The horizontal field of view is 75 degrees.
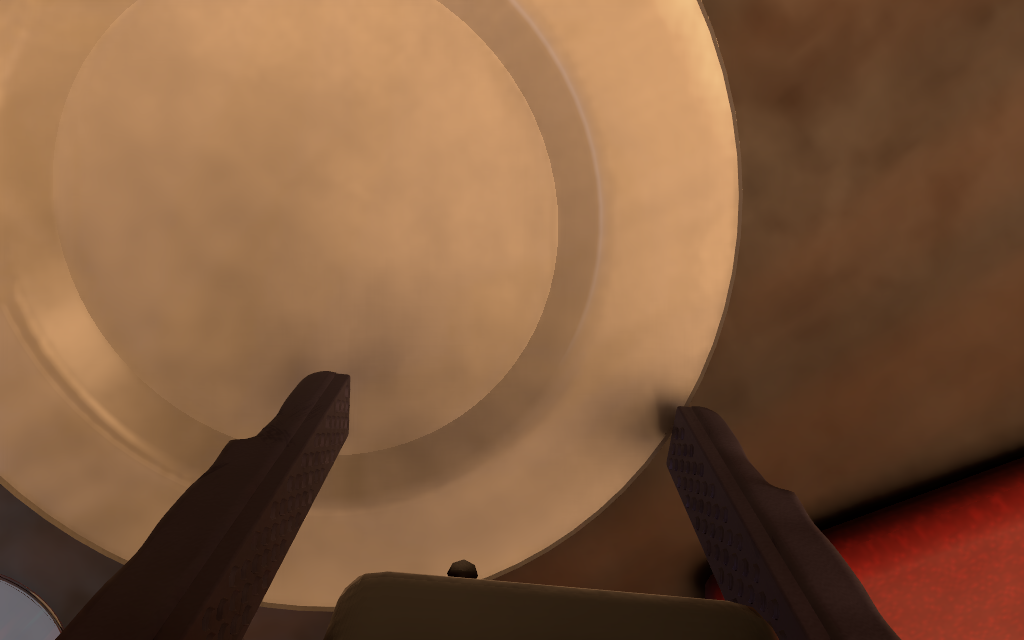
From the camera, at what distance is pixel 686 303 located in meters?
0.169

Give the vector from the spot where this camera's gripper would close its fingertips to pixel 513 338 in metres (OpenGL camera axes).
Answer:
(0.001, 0.020, -0.017)

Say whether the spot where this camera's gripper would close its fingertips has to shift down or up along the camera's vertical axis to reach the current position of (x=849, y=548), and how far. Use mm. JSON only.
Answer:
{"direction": "down", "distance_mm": 41}

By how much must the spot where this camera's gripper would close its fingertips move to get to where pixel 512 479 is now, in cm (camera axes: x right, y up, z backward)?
(0.0, -1.9, -1.8)

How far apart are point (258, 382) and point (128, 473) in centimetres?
4.3

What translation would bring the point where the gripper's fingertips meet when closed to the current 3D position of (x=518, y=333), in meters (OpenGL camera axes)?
(0.002, 0.021, -0.017)

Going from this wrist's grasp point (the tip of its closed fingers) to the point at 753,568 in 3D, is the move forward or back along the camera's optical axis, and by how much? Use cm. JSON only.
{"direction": "back", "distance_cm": 5.7}

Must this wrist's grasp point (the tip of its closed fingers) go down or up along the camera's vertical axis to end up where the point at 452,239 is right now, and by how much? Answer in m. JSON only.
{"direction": "up", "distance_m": 0.047}

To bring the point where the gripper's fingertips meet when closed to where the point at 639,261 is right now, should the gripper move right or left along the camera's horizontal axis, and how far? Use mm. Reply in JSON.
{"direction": "right", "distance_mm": 32}

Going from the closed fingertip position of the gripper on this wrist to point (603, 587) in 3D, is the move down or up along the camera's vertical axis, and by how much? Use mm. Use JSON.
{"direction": "down", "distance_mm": 61}

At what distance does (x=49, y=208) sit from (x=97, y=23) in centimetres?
4.9

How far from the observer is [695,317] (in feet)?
0.556

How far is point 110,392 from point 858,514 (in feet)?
0.734

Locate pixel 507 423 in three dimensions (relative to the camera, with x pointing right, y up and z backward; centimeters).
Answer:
(-0.1, -2.9, -18.4)

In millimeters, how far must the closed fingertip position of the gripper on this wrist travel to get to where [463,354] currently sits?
28

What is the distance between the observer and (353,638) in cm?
4.1

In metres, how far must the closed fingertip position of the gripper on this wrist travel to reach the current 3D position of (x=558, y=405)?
0.018

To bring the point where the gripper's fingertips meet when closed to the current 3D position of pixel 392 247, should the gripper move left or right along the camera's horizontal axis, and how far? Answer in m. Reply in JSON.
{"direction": "left", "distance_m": 0.032}

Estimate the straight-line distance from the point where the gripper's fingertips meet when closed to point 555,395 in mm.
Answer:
18

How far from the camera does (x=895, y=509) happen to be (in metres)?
0.197
